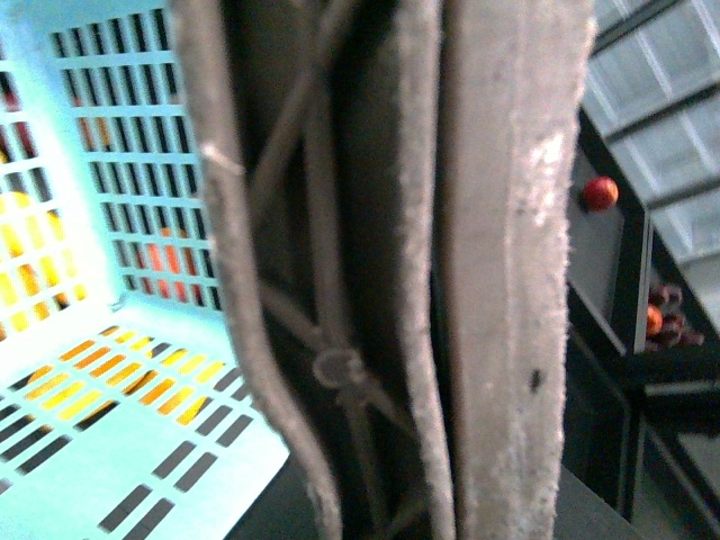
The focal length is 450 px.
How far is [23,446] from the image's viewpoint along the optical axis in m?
0.188
